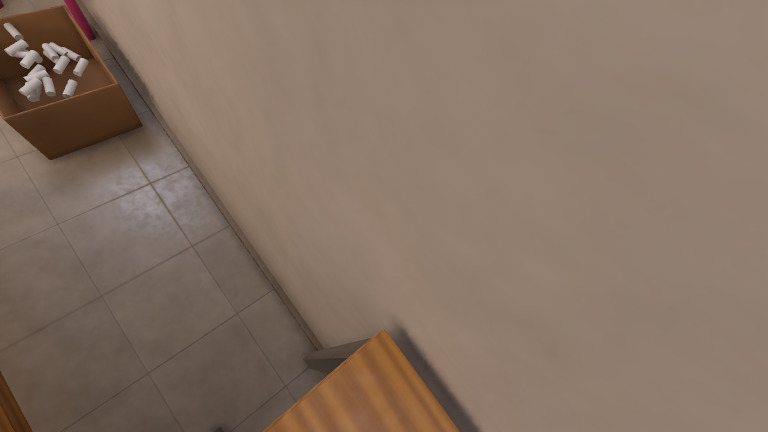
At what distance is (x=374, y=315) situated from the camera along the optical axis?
765 millimetres

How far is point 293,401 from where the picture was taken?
175.4cm

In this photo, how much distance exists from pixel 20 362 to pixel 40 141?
3.443 feet

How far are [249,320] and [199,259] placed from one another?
17.04 inches

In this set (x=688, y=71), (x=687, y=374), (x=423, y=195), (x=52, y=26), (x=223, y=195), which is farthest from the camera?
(x=52, y=26)

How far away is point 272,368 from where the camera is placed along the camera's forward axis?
178.3 cm

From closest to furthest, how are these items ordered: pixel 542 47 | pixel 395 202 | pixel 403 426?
pixel 542 47
pixel 395 202
pixel 403 426

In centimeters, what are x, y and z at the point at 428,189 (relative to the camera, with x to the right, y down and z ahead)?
(4.7, -2.8, 36.4)

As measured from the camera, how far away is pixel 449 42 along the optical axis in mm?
250

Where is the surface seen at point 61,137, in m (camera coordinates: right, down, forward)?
(-1.671, -0.407, 1.790)

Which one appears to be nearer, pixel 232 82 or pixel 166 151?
pixel 232 82

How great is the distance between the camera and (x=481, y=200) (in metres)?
0.310

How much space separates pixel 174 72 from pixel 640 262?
4.203 ft

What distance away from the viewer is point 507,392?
0.464 m

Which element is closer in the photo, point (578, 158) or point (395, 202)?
point (578, 158)

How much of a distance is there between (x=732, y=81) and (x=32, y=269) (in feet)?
7.890

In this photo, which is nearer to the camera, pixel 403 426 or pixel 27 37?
pixel 403 426

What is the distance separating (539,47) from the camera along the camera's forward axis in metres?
0.204

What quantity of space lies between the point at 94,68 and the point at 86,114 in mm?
559

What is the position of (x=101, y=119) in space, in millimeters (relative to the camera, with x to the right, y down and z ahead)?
(-1514, -517, 1852)

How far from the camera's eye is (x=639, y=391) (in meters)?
0.283

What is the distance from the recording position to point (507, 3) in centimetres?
20.5
